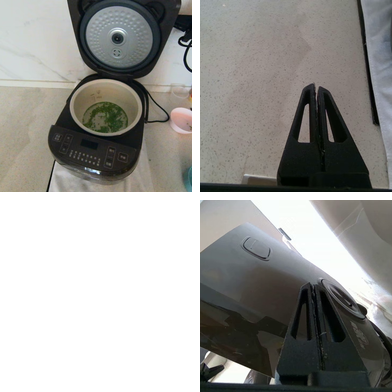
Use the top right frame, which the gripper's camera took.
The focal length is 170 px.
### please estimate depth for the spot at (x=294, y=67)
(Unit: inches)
14.6 in from the camera.

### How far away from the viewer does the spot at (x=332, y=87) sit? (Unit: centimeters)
The spot at (x=332, y=87) sits about 34.6 cm away.

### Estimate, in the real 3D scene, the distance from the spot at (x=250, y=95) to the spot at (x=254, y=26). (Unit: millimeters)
Somewhere around 202 mm.

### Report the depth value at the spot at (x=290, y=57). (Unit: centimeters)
Somewhere near 38.4 cm.

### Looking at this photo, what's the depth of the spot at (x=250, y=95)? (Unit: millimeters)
331 mm or so.

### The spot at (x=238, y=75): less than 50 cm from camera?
Yes

